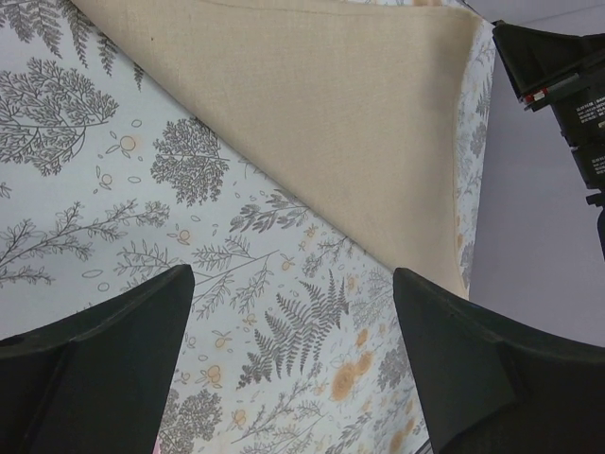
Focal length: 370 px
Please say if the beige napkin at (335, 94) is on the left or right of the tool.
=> right
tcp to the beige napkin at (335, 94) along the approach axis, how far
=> 24.1 centimeters
